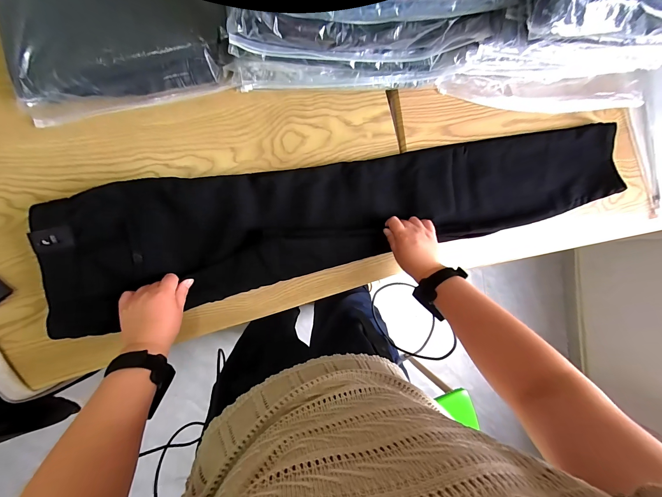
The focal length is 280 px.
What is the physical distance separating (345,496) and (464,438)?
0.357 feet

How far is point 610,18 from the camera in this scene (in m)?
0.356

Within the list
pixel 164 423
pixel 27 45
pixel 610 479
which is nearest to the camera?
pixel 610 479

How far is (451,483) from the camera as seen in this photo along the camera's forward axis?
0.177m

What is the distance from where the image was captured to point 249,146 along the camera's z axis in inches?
18.81

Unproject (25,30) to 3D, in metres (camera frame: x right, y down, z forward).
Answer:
(-0.416, -0.297, 0.378)

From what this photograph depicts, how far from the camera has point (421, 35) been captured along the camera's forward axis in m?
0.419

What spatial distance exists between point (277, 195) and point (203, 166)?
0.431 ft

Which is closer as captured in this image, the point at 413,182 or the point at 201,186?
the point at 201,186

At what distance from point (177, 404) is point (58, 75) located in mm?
1171

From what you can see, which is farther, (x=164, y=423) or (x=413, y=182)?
(x=164, y=423)

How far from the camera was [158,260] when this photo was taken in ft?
1.429

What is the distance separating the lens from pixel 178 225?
1.434 ft

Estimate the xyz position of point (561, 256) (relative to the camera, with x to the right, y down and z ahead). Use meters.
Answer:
(1.202, 0.037, 1.460)

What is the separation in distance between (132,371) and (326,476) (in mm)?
270

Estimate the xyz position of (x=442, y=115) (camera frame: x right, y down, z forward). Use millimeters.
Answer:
(213, -256, 537)

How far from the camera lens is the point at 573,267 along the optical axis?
144.8 centimetres

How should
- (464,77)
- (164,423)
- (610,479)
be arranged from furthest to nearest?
(164,423) → (464,77) → (610,479)

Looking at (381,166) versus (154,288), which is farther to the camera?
(381,166)

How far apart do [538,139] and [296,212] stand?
1.666ft

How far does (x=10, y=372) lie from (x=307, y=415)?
1.572 ft

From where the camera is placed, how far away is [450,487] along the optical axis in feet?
0.573

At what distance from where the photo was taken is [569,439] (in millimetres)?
242
